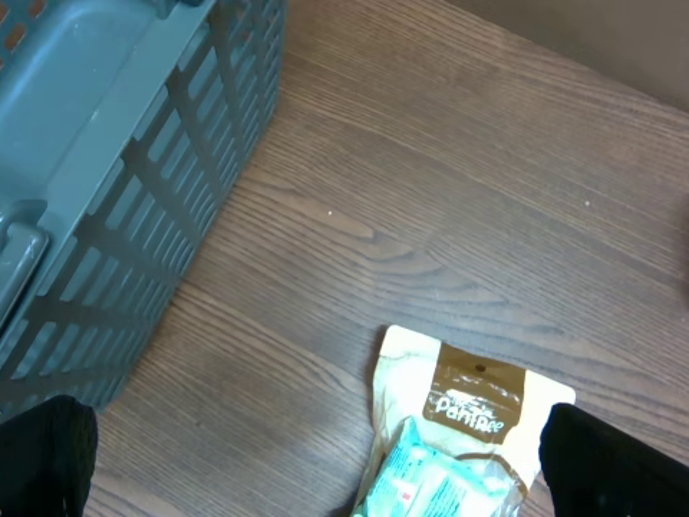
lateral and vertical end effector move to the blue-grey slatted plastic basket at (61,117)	Left: 23.3 cm, up: 0.2 cm
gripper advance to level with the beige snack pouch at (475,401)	20.1 cm
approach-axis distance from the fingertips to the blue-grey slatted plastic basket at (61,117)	37.1 cm
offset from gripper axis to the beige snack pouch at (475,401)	Right: 12.4 cm, down: 18.1 cm
